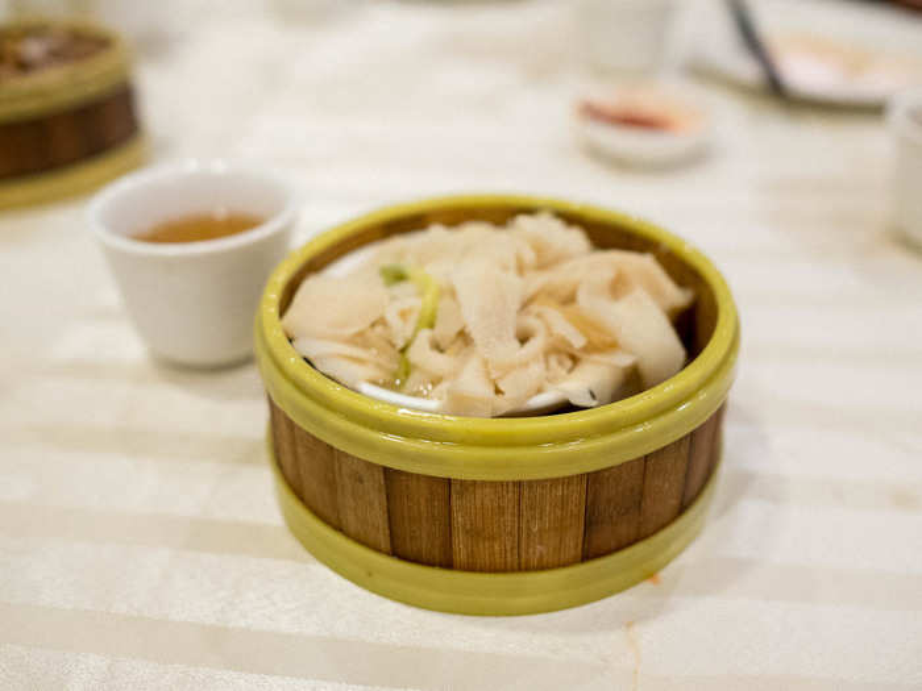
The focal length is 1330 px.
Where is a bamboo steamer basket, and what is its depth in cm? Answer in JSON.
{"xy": [497, 469], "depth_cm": 41.8}
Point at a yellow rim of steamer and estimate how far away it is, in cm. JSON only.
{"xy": [497, 436], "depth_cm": 41.6}
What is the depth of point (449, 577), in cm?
44.2
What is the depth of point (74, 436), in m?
0.537
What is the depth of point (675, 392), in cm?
42.9
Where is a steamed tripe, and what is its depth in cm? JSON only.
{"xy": [495, 316], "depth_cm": 46.3}
